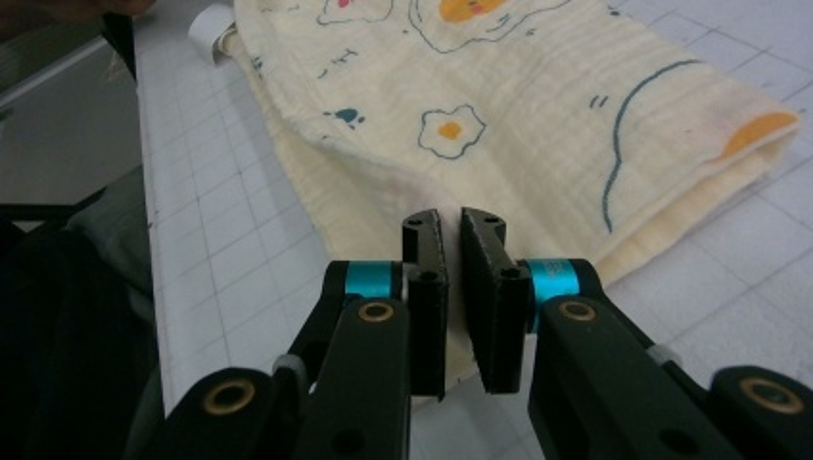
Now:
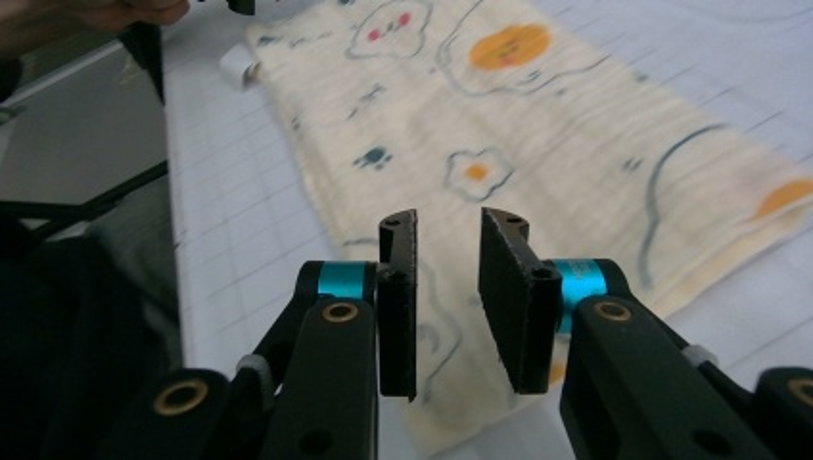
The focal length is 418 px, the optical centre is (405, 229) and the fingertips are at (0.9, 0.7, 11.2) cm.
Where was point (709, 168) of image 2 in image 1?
[678, 104]
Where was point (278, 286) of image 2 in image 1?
[252, 259]
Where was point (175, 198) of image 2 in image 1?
[147, 179]
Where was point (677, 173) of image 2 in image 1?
[645, 110]
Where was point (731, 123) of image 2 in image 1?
[706, 59]
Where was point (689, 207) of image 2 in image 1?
[654, 146]
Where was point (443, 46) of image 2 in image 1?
[413, 4]
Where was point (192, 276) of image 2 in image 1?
[165, 256]
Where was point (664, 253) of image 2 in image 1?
[627, 194]
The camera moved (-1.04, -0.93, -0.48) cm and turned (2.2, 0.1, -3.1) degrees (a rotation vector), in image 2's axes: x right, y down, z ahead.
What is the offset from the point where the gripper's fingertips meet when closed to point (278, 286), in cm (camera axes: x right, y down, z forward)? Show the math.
Same point in image 1: (252, 259)
Lens distortion: small
Without the rotation = (252, 259) rotated by (-2.2, -0.1, 3.1) degrees = (249, 267)
Shift in x = 249 − 278 = -29 px
Pixels from centre = 249 − 405 = -156 px
Depth = (focal length × move right − pixels from centre × move ahead) ÷ shift = (418 × (-1.04) − (-156) × (-0.48)) ÷ (-29) = (-434.72 − 74.88) ÷ (-29) = -509.6 ÷ (-29) = 17.6 cm
Right of the camera = (x − centre x) × depth ÷ focal length = (278 − 405) × 17.6 ÷ 418 = -5.3 cm
Down from the camera = (y − centre y) × depth ÷ focal length = (286 − 229) × 17.6 ÷ 418 = 2.4 cm
From the fingertips = (right, down, depth) − fingertips = (-5.3, 2.4, 17.6) − (0.9, 0.7, 11.2) = (-6.2, 1.7, 6.4) cm
Between the fingers? no
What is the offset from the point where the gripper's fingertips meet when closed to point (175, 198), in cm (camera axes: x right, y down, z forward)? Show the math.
Same point in image 1: (147, 179)
Lens distortion: small
Without the rotation = (147, 179) rotated by (-2.2, -0.1, 3.1) degrees = (150, 181)
Shift in x = 150 − 175 = -25 px
Pixels from centre = 150 − 405 = -255 px
Depth = (focal length × move right − pixels from centre × move ahead) ÷ shift = (418 × (-1.04) − (-255) × (-0.48)) ÷ (-25) = (-434.72 − 122.4) ÷ (-25) = -557.12 ÷ (-25) = 22.3 cm
Right of the camera = (x − centre x) × depth ÷ focal length = (175 − 405) × 22.3 ÷ 418 = -12.3 cm
Down from the camera = (y − centre y) × depth ÷ focal length = (198 − 229) × 22.3 ÷ 418 = -1.7 cm
From the fingertips = (right, down, depth) − fingertips = (-12.3, -1.7, 22.3) − (0.9, 0.7, 11.2) = (-13.2, -2.4, 11.1) cm
Between the fingers? no
